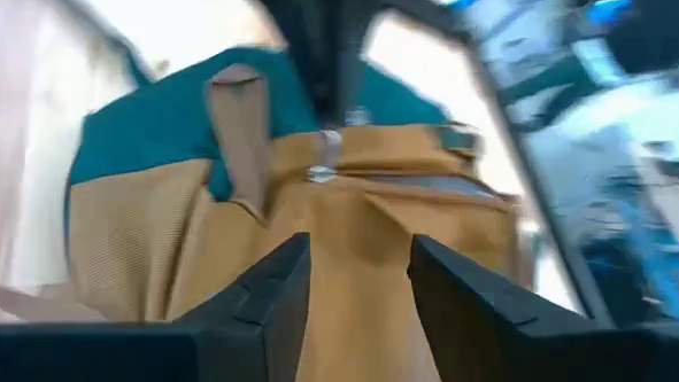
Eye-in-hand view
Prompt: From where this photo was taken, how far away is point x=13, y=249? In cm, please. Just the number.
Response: 20.1

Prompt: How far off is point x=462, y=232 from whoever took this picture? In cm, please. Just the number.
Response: 20.2

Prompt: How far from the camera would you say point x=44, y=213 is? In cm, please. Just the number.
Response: 21.6

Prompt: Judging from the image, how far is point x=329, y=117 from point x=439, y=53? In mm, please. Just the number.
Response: 517

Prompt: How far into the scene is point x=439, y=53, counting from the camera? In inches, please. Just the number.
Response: 24.7

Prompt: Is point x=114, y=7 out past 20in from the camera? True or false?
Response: false

